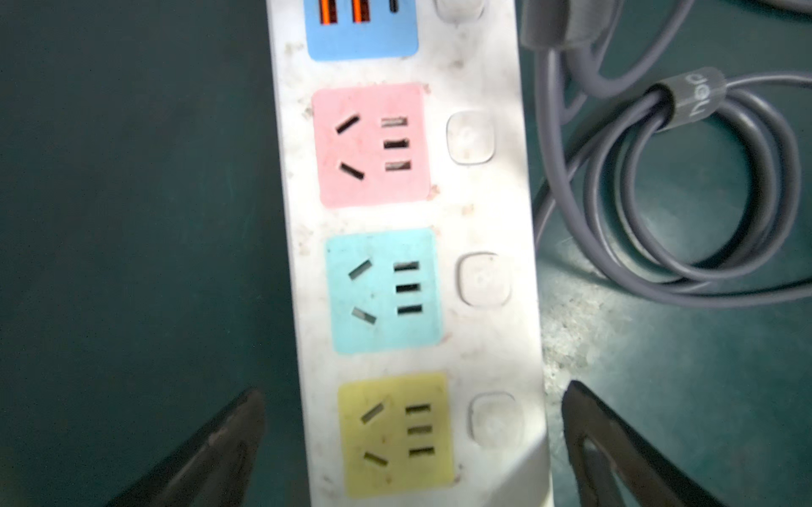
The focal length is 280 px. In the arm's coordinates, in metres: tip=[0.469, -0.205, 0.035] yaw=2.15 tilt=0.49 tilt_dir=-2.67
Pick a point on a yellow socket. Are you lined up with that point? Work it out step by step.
Yellow socket: at (395, 433)
Spot straight below the gripper: (401, 405)
Error right in the image ≈ -0.002 m
Error up in the image ≈ -0.003 m
Image right, in the arm's axes = (cos(yaw), sin(yaw)) = (cos(2.15), sin(2.15)) = (-0.547, 0.837)
Image up, in the arm's axes = (-sin(yaw), cos(yaw)) = (-0.837, -0.547)
Move = error right × image right + error up × image up = -0.002 × (-0.547, 0.837) + (-0.003) × (-0.837, -0.547) = (0.004, 0.000) m
Target = tip + move = (0.469, -0.205) + (0.004, 0.000) = (0.473, -0.205) m
Distance to move = √(0.004² + 0.000²) = 0.004 m
Lined up (within 0.02 m)? 0.004 < 0.02, so yes
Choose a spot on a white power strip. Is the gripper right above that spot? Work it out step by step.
White power strip: at (484, 211)
Spot straight below the gripper: (401, 405)
Error right in the image ≈ 0.026 m
Error up in the image ≈ 0.060 m
Image right, in the arm's axes = (cos(yaw), sin(yaw)) = (cos(2.15), sin(2.15)) = (-0.547, 0.837)
Image up, in the arm's axes = (-sin(yaw), cos(yaw)) = (-0.837, -0.547)
Move = error right × image right + error up × image up = 0.026 × (-0.547, 0.837) + 0.060 × (-0.837, -0.547) = (-0.064, -0.011) m
Target = tip + move = (0.469, -0.205) + (-0.064, -0.011) = (0.405, -0.216) m
Distance to move = √((-0.064)² + (-0.011)²) = 0.065 m
Lined up (within 0.02 m)? 0.065 ≥ 0.02, so no
